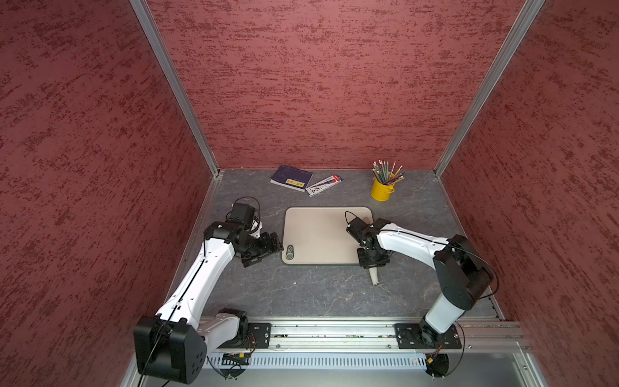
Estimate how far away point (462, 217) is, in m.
1.086
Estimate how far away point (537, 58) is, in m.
0.714
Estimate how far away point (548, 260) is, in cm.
68.1
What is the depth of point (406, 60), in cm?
84.2
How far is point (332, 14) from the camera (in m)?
0.734
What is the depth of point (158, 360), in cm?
40.7
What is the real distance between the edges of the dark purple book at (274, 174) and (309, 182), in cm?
18.9
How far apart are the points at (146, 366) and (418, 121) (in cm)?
116.3
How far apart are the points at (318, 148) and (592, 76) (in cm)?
90.2
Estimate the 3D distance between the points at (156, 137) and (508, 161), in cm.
123.9
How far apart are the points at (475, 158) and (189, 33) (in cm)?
119.3
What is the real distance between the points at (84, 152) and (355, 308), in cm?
89.1
